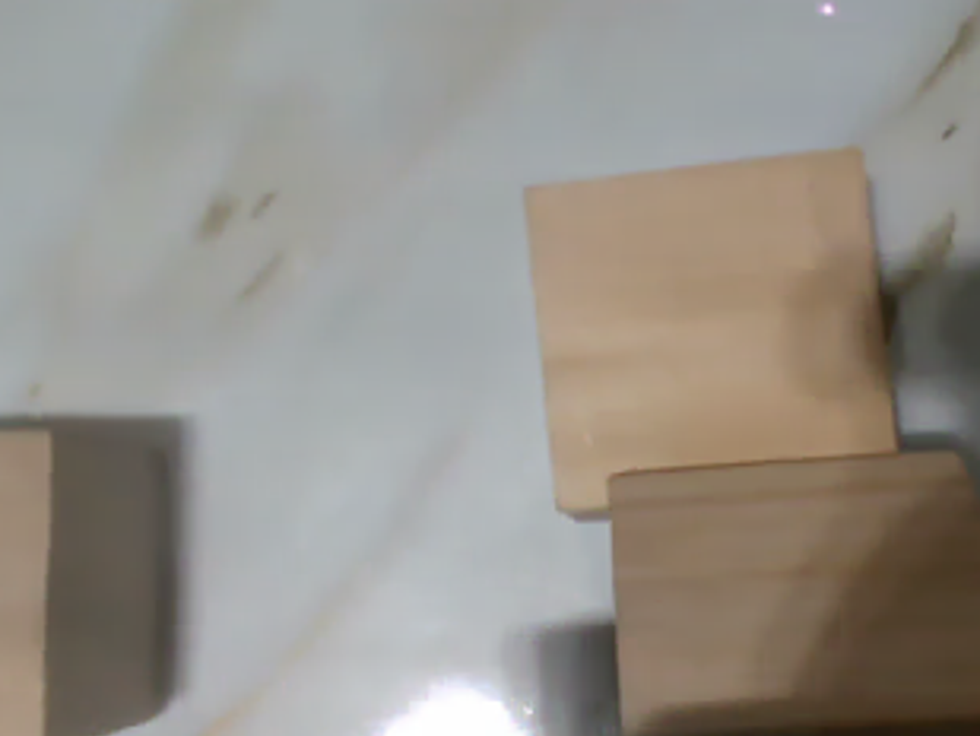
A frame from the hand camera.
[request] How wide is the block @ (705, 264) from the gripper's point of view in millimeters? Reply in plain English.
[reply] Around 58mm across.
